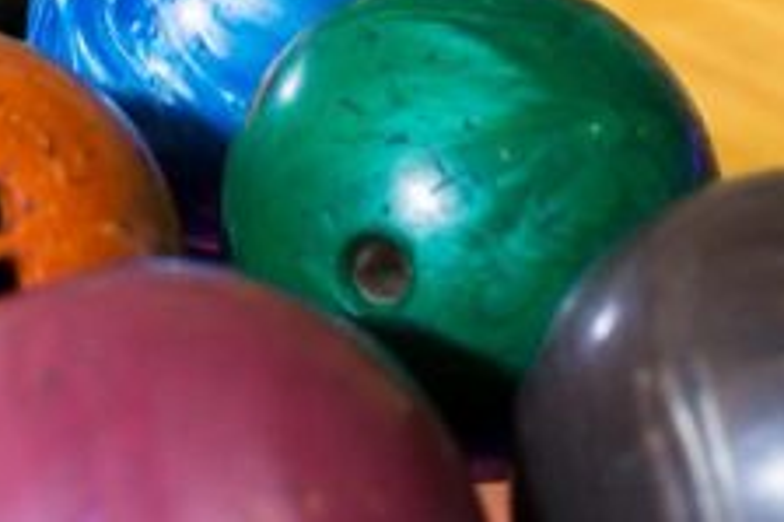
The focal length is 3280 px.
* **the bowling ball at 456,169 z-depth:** 1.5 m
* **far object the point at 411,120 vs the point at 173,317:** The point at 411,120
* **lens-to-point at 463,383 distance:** 1.5 m
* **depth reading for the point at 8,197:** 1.4 m
